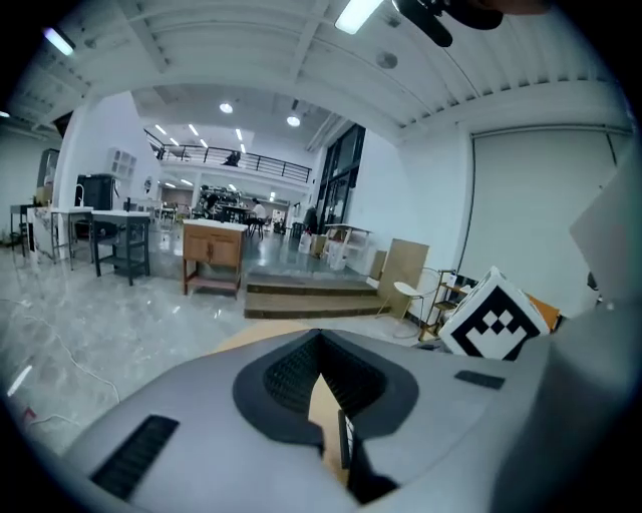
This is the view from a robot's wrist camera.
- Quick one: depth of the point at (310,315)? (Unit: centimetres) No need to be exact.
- 150 centimetres.
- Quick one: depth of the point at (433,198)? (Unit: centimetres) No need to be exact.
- 162 centimetres.
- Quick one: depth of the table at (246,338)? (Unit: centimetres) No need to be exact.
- 50 centimetres.
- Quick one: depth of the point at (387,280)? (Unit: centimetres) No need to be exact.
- 219 centimetres.
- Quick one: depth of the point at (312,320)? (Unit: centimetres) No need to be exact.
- 149 centimetres.
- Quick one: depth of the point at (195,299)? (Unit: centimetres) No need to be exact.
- 129 centimetres.
